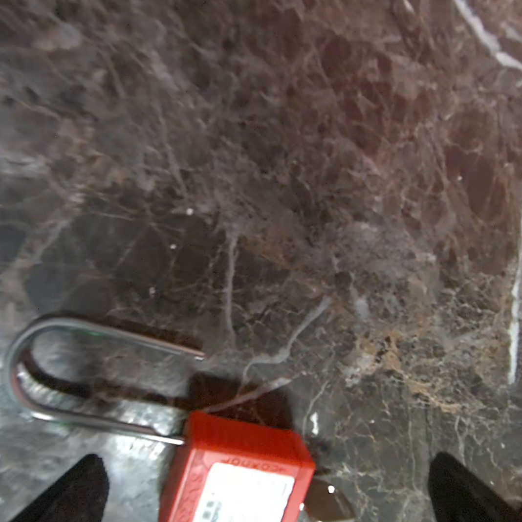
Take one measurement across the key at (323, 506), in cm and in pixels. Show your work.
Real size: about 1.7 cm
Edge pixels: (310, 519), (342, 491)
Apparent size = sqrt((342 - 310)^2 + (519 - 491)^2) = 43 px
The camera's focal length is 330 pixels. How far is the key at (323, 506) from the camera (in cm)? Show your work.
Distance from the camera = focal length * real size / apparent size = 330 * 1.7 / 43 = 13.0 cm
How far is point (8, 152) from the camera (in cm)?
9.4
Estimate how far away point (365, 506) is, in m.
0.154
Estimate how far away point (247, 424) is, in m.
0.124
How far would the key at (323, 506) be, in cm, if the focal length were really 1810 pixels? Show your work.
Distance from the camera = focal length * real size / apparent size = 1810 * 1.7 / 43 = 71.6 cm
